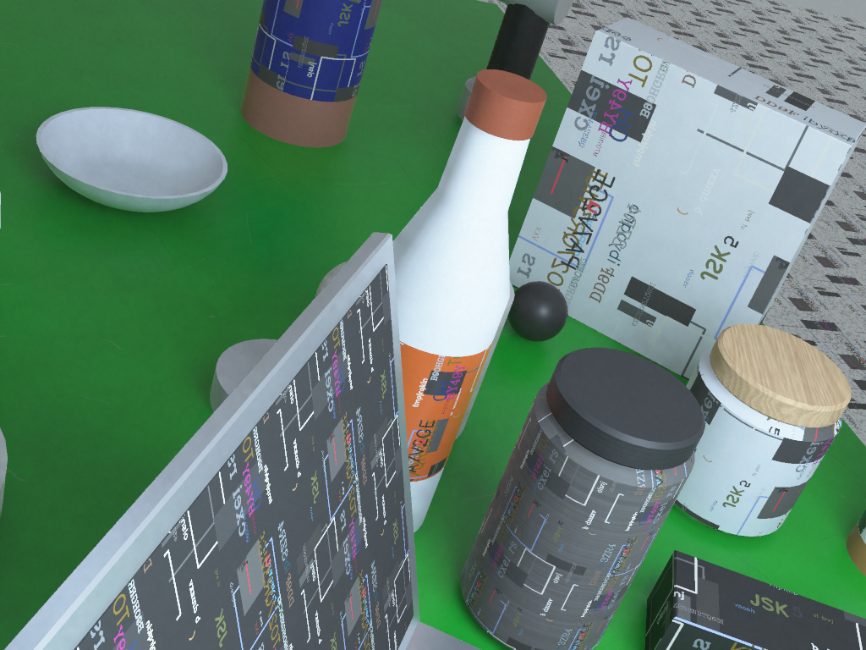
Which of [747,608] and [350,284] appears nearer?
[350,284]

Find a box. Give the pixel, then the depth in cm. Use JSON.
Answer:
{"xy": [676, 194], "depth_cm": 73.0}

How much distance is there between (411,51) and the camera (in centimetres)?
115.5

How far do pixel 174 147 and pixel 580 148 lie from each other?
285mm

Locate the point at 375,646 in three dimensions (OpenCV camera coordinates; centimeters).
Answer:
(-2.3, 12.7, 45.2)

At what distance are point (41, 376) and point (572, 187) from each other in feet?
1.186

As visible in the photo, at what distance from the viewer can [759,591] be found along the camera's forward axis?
554 millimetres

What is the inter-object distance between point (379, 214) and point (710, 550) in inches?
13.95

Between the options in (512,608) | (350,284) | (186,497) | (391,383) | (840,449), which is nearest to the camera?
(186,497)

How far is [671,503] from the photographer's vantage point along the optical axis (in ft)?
1.598

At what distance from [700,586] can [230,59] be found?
657mm

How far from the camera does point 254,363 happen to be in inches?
24.38

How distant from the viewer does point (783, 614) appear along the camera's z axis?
0.545 m

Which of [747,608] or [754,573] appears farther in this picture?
[754,573]

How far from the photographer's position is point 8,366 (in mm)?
589

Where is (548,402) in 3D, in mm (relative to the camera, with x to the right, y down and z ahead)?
(49, 33, 482)

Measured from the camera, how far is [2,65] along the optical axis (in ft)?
2.849

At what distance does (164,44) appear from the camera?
3.249ft
